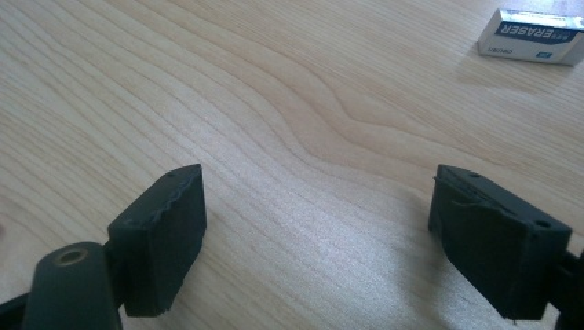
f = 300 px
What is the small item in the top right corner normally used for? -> Rubbing out pencil marks
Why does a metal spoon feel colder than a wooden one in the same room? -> Metal conducts heat away from your hand faster than wood does, so it feels colder even at the same temperature.
depth from camera for the surface at <360, 40>
In inches, please. -> 6 inches.
Which one is less deep in the scene, the surface at <335, 118> or the surface at <398, 250>? -> The surface at <398, 250>.
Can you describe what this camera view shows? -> Two dark gripper fingers reach in from the lower left and lower right over a light surface with a wood grain pattern. An eraser in a blue and white sleeve lies near the top right corner, and the space between the fingers is empty.
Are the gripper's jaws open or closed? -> The gripper's jaws are open, with a wide gap between them.
